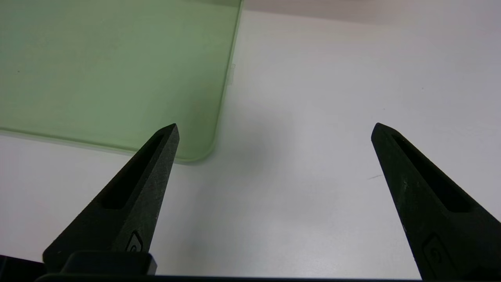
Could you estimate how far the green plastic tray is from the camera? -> 0.341 m
